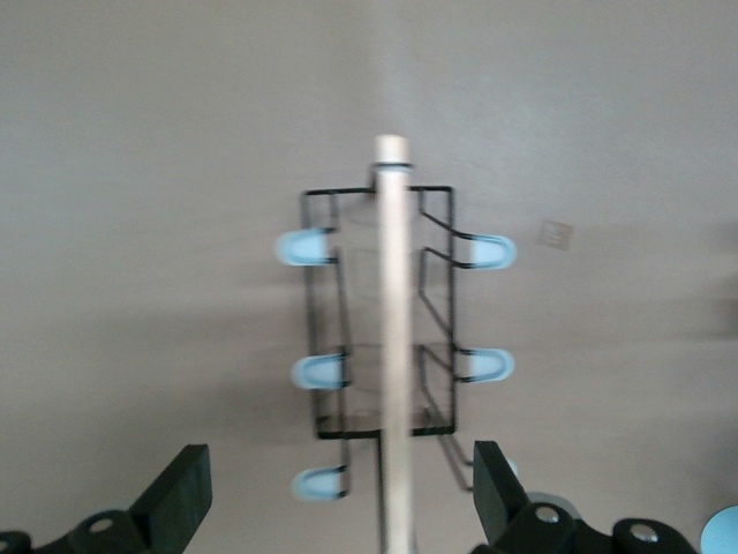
gripper axis vs the rod located at (x=392, y=347): inside 1.4cm? (yes/no)
No
Along the approach axis only, how far from the fingertips to the rod located at (x=392, y=347)?
7.3cm
